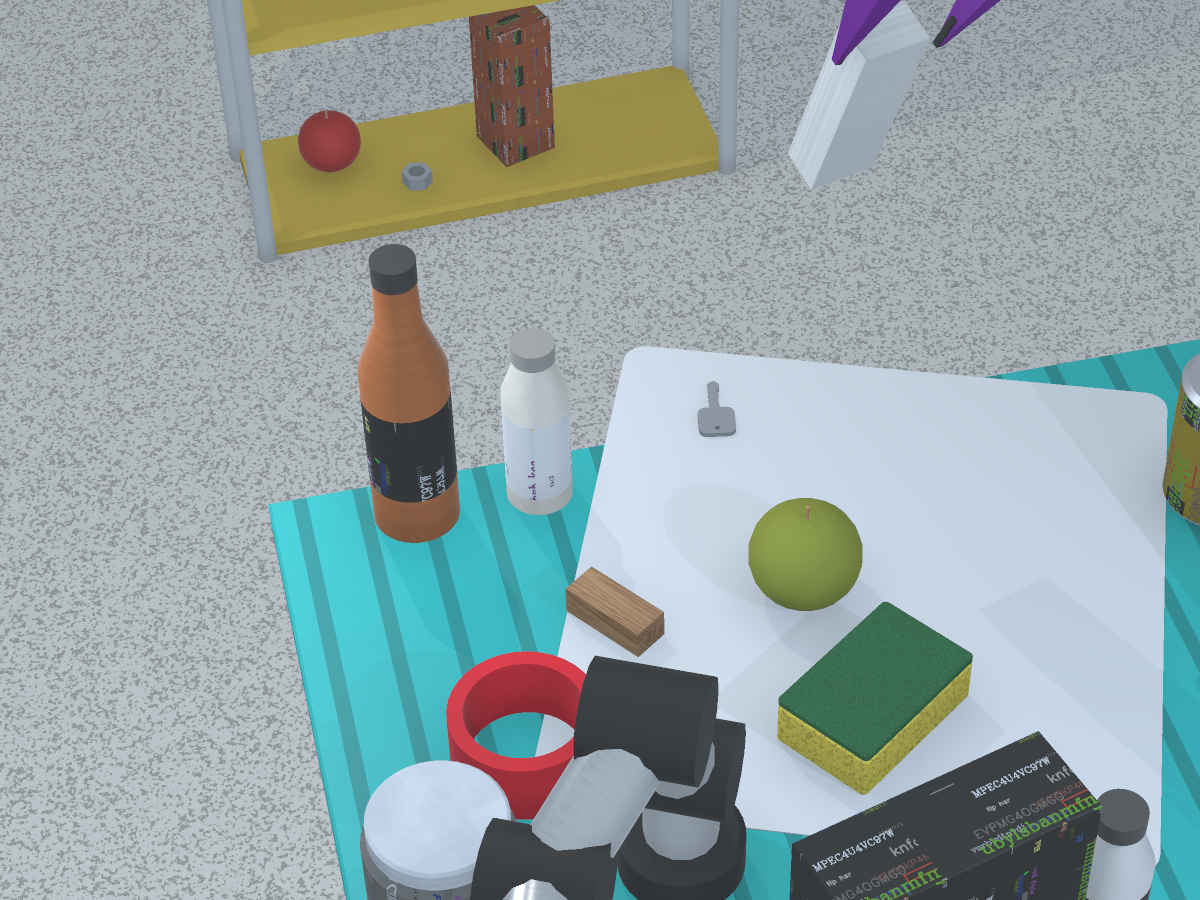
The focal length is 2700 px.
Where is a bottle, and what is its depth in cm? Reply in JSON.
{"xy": [406, 408], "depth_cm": 176.4}
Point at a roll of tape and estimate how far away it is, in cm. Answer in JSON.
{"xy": [508, 696], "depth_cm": 173.1}
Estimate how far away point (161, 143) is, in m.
3.38
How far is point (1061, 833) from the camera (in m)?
1.43
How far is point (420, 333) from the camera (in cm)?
174.6
